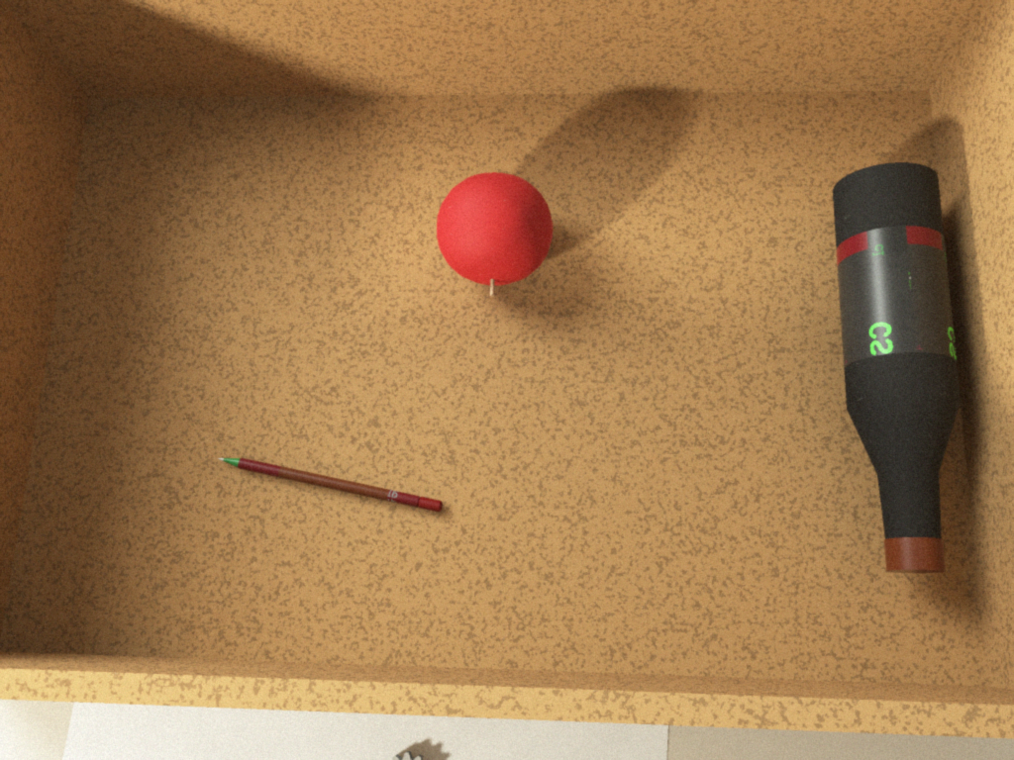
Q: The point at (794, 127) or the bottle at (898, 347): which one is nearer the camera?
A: The bottle at (898, 347)
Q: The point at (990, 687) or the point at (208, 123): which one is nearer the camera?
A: The point at (990, 687)
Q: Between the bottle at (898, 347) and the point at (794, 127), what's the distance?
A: 0.183 m
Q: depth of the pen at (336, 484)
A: 0.565 m
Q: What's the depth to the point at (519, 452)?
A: 0.570 m
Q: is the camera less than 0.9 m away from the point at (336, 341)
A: Yes
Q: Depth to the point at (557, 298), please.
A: 0.595 m
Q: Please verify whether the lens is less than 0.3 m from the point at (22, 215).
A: No
